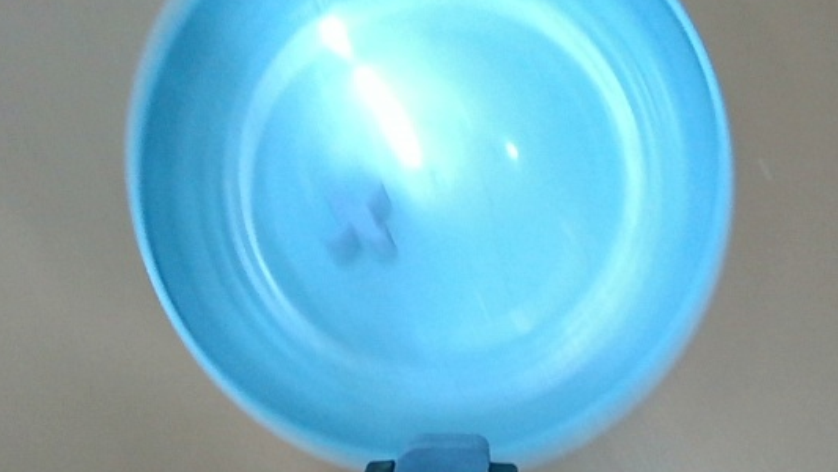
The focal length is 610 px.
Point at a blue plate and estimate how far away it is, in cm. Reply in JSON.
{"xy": [430, 170], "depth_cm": 22.1}
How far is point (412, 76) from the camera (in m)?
0.218
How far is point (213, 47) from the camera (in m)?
0.202
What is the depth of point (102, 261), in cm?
21.9
